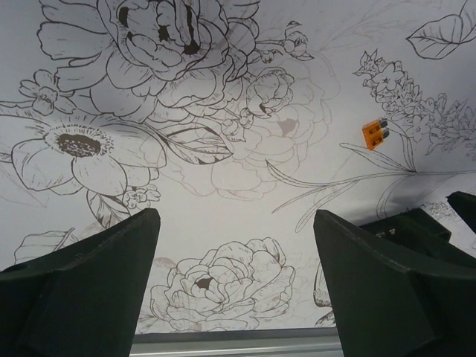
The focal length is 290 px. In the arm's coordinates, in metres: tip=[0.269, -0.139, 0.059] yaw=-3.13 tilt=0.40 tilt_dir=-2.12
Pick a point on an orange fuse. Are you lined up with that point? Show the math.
Orange fuse: at (374, 132)
Where the gripper would land: (210, 164)
Gap right in the image ≈ 0.119 m
Gap up in the image ≈ 0.015 m
Image right, in the arm's axes = (cos(yaw), sin(yaw)) = (cos(-3.13), sin(-3.13)) = (-1.000, -0.012)
Image up, in the arm's axes = (-sin(yaw), cos(yaw)) = (0.012, -1.000)
Move = gap right × image right + gap up × image up = 0.119 × (-1.000, -0.012) + 0.015 × (0.012, -1.000) = (-0.119, -0.016) m
Target = tip + move = (0.269, -0.139) + (-0.119, -0.016) = (0.150, -0.155) m
Distance to move = √((-0.119)² + (-0.016)²) = 0.120 m
Lined up (within 0.02 m)? 0.120 ≥ 0.02, so no
